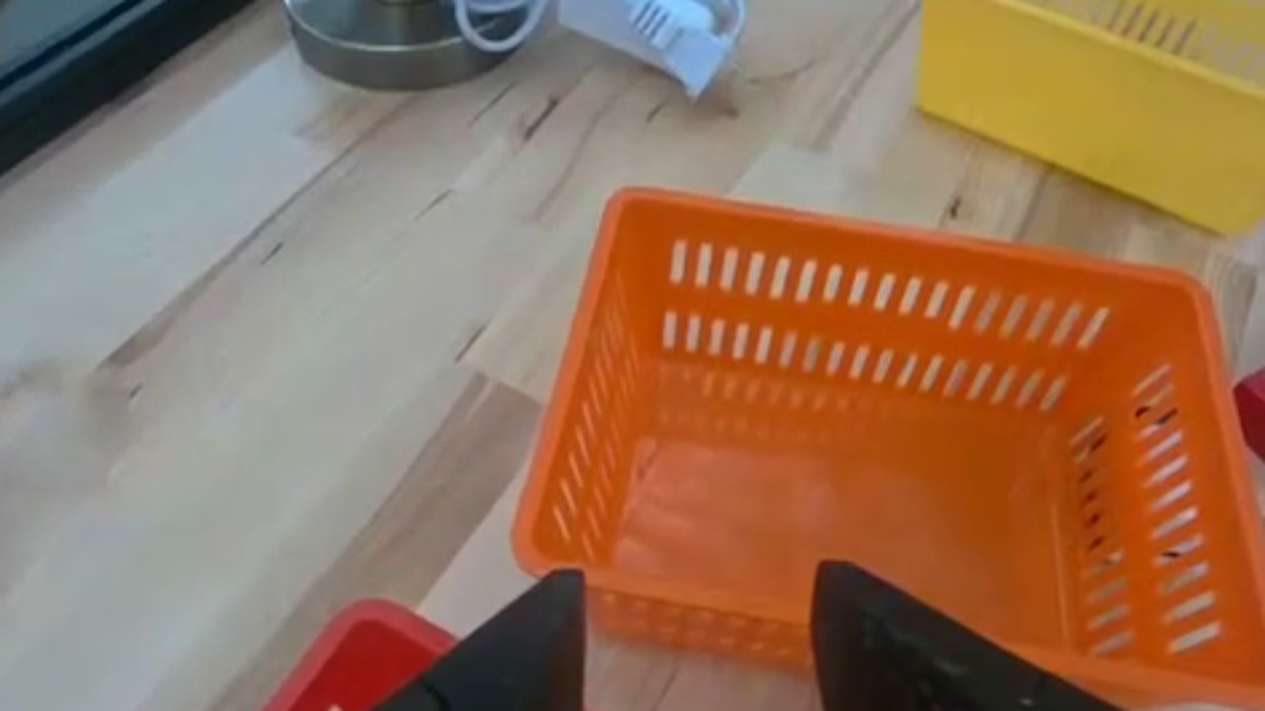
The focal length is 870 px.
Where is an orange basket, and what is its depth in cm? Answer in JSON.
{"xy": [889, 461], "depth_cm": 25.2}
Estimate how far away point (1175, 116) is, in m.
0.29
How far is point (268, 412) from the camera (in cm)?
25.8
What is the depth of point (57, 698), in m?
0.21
